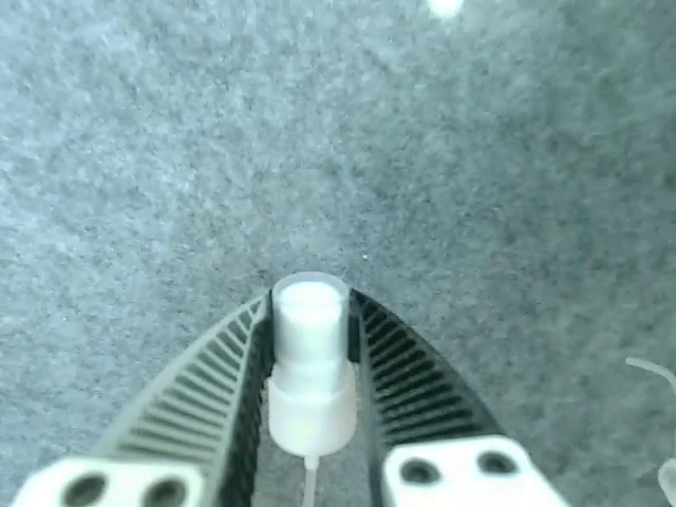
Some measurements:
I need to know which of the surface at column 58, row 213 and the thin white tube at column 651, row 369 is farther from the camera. My answer is the thin white tube at column 651, row 369.
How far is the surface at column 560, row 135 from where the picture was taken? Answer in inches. It's roughly 5.5 inches from the lens.
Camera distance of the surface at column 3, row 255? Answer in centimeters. The camera is 16.2 centimeters from the surface at column 3, row 255.
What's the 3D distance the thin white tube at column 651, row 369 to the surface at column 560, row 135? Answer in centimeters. About 11.2 centimeters.
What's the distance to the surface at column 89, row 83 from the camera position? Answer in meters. The surface at column 89, row 83 sits about 0.132 meters away.
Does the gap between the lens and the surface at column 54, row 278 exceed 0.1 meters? yes
